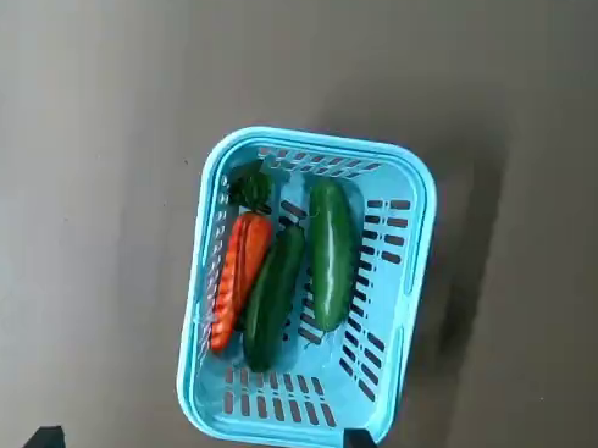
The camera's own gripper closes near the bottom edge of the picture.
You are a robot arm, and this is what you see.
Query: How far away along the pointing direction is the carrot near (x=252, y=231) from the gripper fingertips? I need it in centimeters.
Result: approx. 35.9 cm
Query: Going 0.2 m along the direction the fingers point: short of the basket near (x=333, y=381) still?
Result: yes
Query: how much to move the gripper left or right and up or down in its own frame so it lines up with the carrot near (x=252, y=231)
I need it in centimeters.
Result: right: 2.7 cm; up: 5.2 cm
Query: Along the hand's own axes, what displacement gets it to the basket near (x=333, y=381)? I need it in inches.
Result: right: 4.7 in; down: 4.6 in; forward: 14.4 in
